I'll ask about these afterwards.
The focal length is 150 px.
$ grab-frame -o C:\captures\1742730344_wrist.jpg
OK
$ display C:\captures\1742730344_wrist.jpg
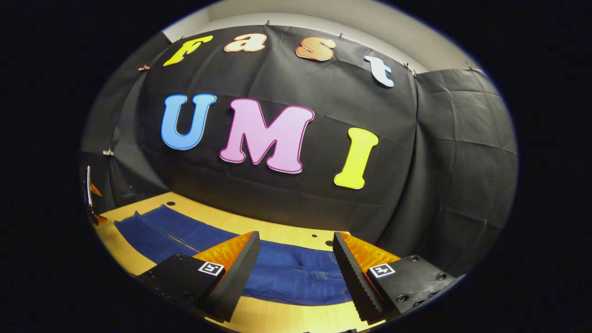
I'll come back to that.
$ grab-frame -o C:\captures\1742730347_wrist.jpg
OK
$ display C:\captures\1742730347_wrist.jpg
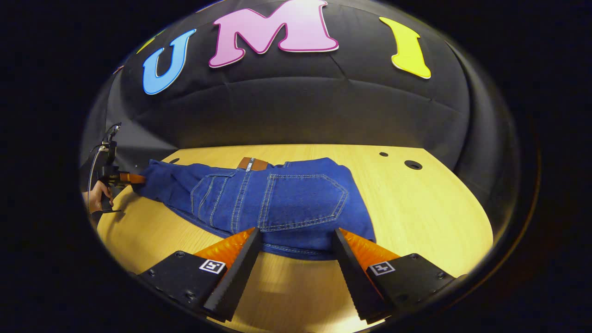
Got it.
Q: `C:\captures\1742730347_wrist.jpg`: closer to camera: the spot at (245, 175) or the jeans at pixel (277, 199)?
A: The jeans at pixel (277, 199).
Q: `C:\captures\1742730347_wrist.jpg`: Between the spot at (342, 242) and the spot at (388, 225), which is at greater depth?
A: The spot at (388, 225).
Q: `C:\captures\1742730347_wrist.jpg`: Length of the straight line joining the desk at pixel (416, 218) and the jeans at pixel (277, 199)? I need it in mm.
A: 236 mm.
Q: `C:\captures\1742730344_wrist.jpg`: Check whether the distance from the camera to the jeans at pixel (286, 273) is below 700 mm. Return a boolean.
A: True
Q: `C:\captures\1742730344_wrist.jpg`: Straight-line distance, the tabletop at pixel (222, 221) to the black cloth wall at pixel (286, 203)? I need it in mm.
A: 316 mm.
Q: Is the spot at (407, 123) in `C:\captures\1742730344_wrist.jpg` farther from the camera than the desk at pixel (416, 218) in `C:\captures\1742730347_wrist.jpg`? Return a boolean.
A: True
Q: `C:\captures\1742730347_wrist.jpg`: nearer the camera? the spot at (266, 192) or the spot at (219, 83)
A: The spot at (266, 192).
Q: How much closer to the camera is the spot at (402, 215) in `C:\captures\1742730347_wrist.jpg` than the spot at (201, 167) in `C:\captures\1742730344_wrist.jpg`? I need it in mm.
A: 374 mm.
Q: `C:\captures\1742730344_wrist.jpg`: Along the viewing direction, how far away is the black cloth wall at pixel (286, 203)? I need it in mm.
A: 648 mm.
